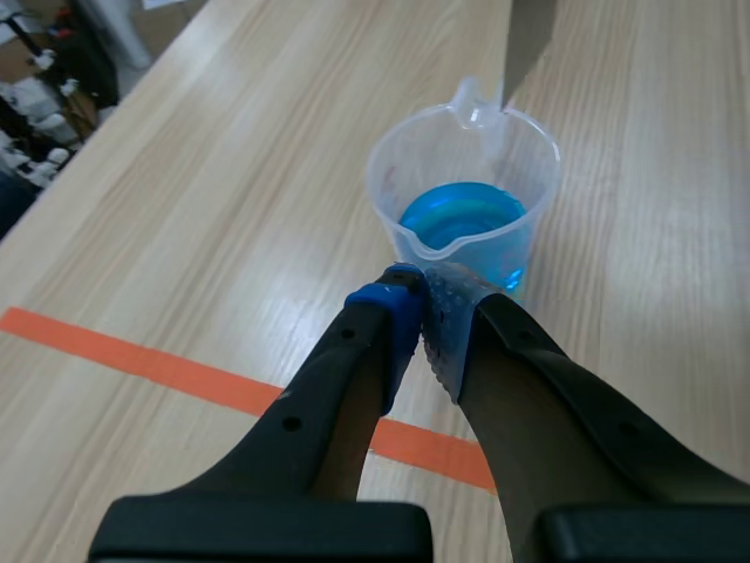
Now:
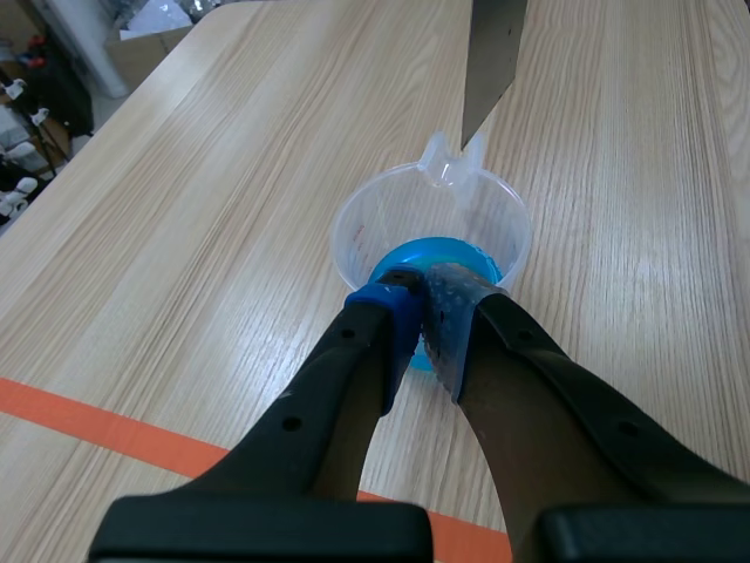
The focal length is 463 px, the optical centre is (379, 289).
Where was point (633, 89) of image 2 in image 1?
[669, 37]
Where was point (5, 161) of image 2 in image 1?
[35, 132]
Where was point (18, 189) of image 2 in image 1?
[49, 160]
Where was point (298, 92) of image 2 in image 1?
[325, 48]
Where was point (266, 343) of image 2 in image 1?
[297, 285]
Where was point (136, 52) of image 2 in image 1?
[159, 21]
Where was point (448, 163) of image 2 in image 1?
[478, 108]
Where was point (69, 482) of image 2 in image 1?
[119, 410]
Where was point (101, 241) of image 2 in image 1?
[138, 193]
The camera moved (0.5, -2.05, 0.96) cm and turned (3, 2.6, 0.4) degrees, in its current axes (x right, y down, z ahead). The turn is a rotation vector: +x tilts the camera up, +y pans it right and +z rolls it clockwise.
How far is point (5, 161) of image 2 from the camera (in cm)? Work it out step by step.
Match in image 1: (35, 132)
Lens distortion: small
Corrected for the turn = (35, 132) rotated by (-3, -2.6, -0.4) degrees = (6, 156)
Shift in y = 156 - 161 = -5 px, too small to triangulate
Depth: about 157.9 cm
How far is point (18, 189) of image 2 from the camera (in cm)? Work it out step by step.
Match in image 1: (49, 160)
Lens distortion: small
Corrected for the turn = (49, 160) rotated by (-3, -2.6, -0.4) degrees = (20, 184)
Shift in y = 184 - 189 = -5 px, too small to triangulate
Depth: about 156.3 cm
